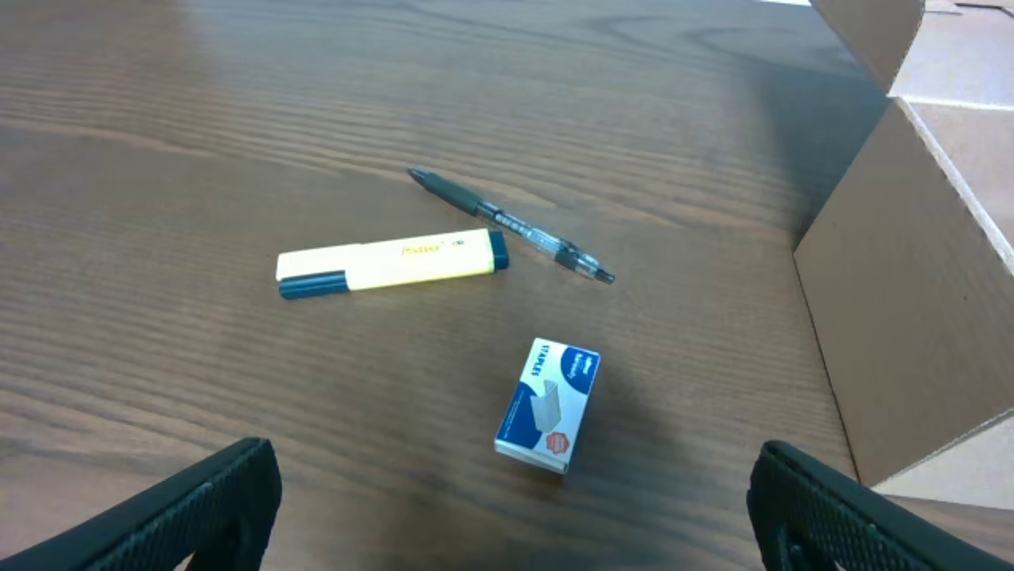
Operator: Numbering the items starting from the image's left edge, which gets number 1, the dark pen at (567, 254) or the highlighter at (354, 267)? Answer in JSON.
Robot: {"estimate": "the highlighter"}
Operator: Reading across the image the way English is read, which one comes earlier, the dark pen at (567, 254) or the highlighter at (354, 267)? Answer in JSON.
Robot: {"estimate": "the highlighter"}
